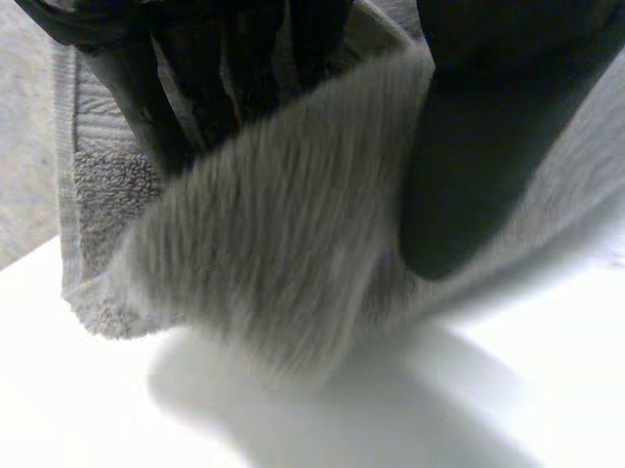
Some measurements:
I'd like the distance from the camera to pixel <32, 110>. (in millimeters)

565 millimeters

What depth would a depth sensor at the camera report for pixel <17, 300> (millimeters)?

425 millimeters

Depth to pixel <25, 288>, please. (in millimeters)

455 millimeters

What depth does the camera see pixel <4, 132> at (millimeters)?

554 millimeters

Now find how far pixel <25, 288> is from pixel <4, 132>. (in millimeters)

259 millimeters

Find the real distance, not the image one, between pixel <35, 85> and pixel <17, 300>. (in millimeters)

334 millimeters

camera to pixel <16, 204> distance pls
(in millimeters)

581 millimeters

